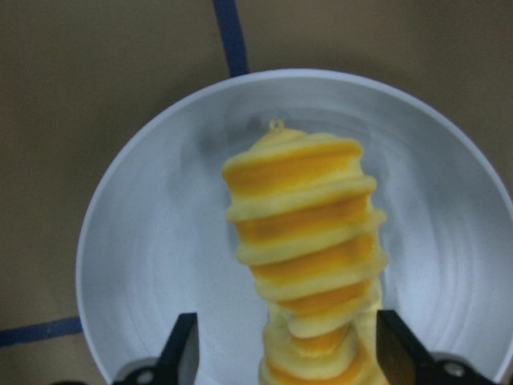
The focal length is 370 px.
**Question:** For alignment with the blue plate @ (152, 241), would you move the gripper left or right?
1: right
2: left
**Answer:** 2

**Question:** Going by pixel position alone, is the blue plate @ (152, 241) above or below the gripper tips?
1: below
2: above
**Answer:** 2

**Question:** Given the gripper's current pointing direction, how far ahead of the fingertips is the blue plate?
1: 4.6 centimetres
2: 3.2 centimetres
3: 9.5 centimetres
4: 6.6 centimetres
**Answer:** 2

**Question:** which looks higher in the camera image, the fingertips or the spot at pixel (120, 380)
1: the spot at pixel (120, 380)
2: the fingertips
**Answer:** 2

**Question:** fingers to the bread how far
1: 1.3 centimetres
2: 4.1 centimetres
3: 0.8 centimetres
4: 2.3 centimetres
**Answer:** 2

